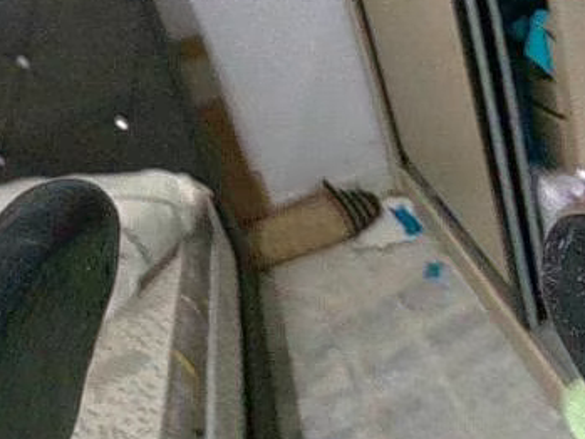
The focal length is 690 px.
Query: Locate a sliding-door wardrobe with one point. (Use None if it's out of view.)
Result: column 456, row 41
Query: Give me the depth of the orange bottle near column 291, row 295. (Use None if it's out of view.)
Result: None
Query: Between the point at column 79, row 295 and the point at column 217, row 284, what's the distance?
Result: 99.4 cm
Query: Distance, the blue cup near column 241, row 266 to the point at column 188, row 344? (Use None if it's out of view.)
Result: None
